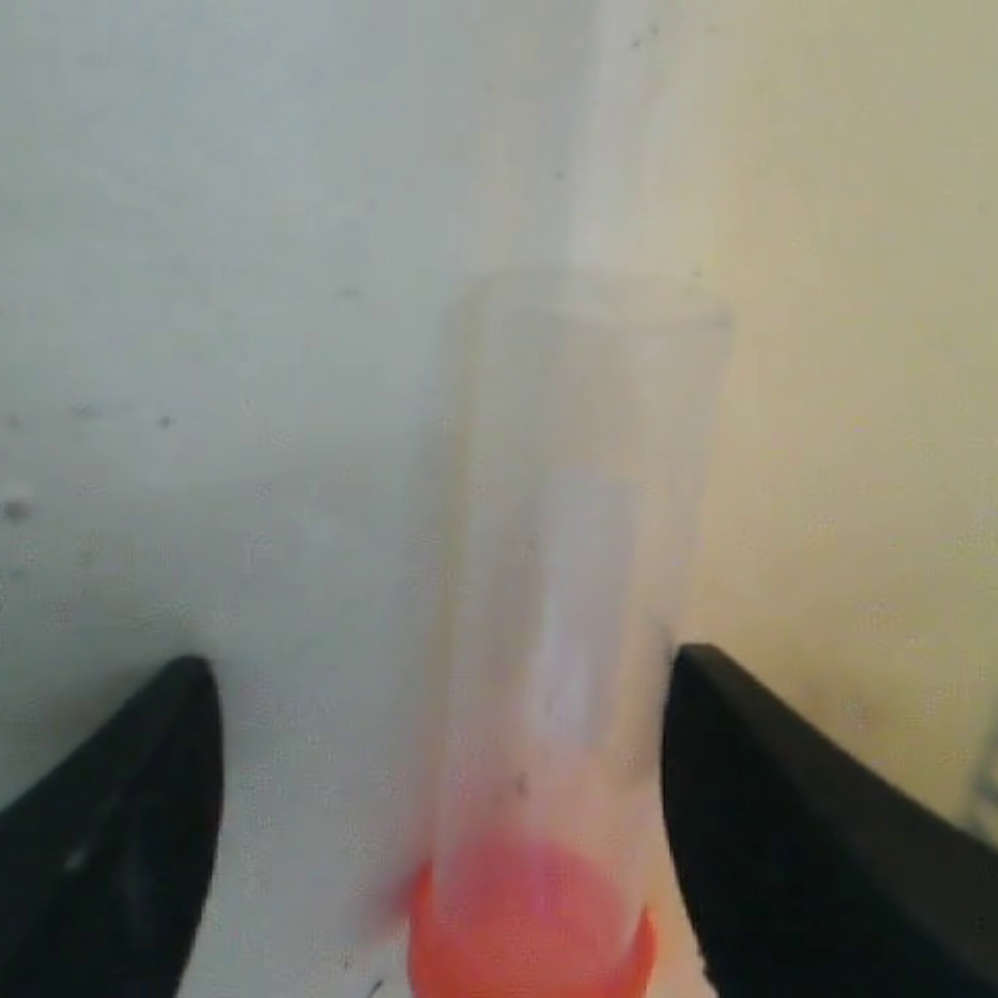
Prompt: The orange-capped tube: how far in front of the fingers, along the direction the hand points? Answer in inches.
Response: 0.2 inches.

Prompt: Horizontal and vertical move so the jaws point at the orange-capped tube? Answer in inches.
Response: Right 0.7 inches and up 1.6 inches.

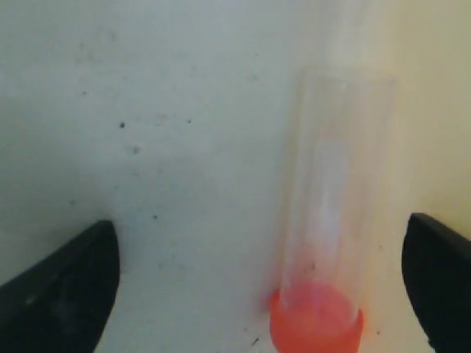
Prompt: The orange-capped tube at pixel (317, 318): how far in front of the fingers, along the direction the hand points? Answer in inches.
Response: 0.6 inches.

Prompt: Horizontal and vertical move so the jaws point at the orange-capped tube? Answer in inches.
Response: Right 0.8 inches and down 1.7 inches.

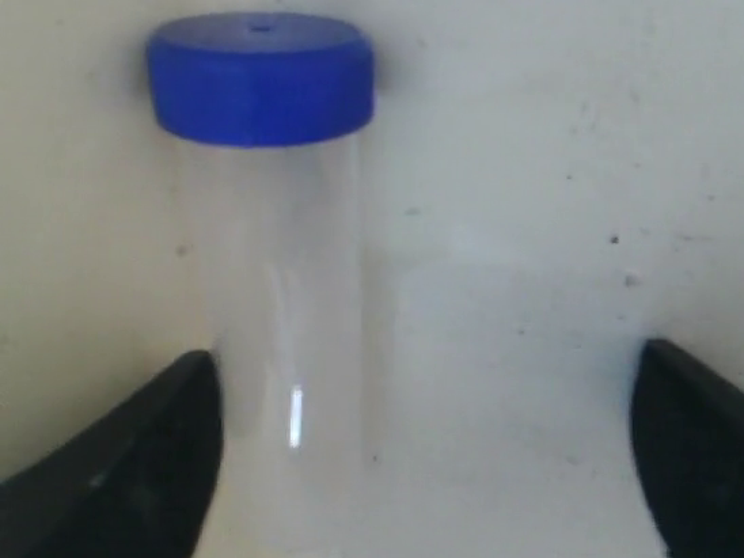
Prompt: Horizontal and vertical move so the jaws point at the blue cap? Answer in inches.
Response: Left 1.0 inches and up 2.3 inches.

